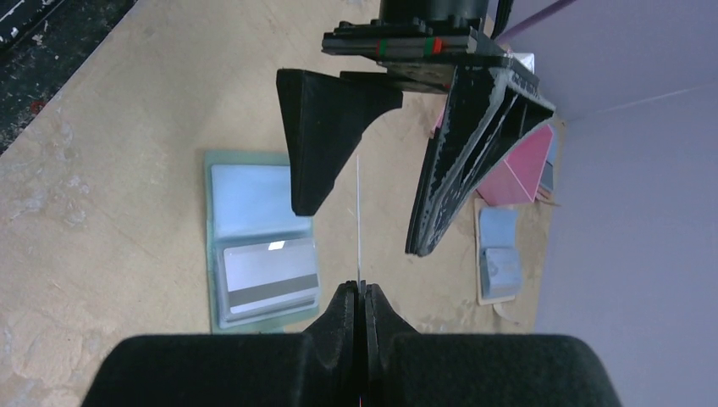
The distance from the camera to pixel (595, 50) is 66.9 centimetres.
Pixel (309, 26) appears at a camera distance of 39.8 centimetres.
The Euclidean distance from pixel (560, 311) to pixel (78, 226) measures 67.6 centimetres.
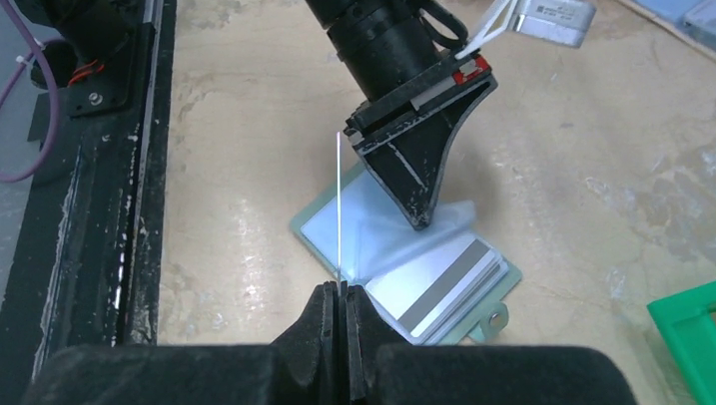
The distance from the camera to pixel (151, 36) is 50.6 centimetres.
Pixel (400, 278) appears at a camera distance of 32.6 centimetres.
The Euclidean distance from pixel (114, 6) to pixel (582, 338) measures 60.0 centimetres.
